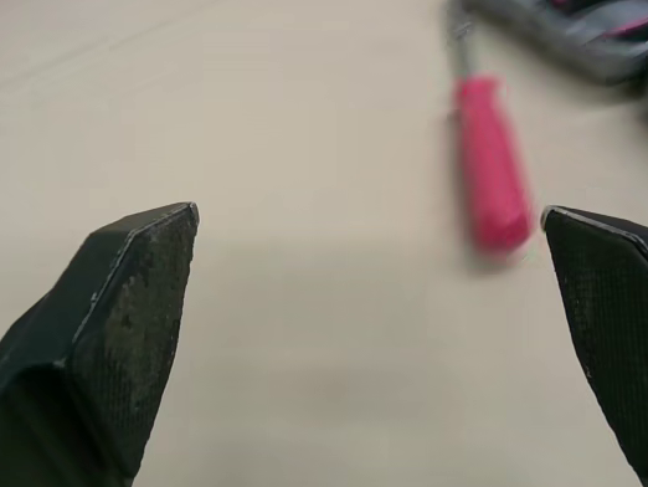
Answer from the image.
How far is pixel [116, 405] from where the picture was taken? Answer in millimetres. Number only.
64

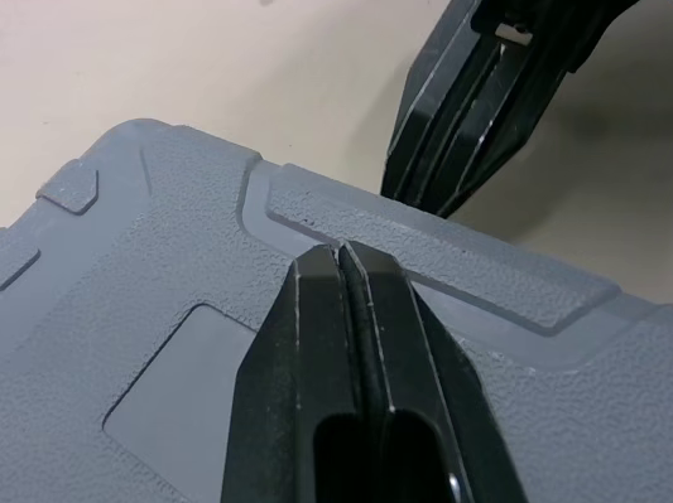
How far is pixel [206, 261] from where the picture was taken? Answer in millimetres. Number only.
106

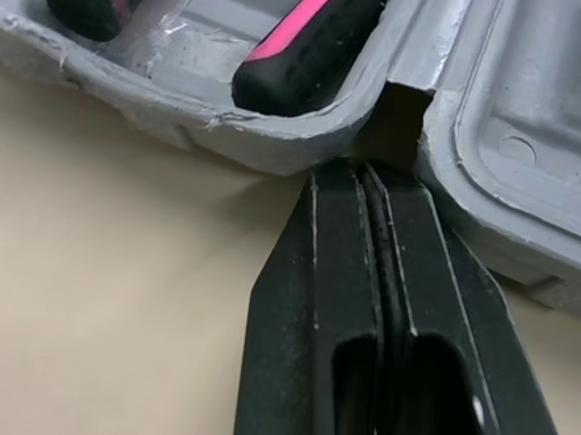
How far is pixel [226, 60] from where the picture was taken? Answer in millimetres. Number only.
100

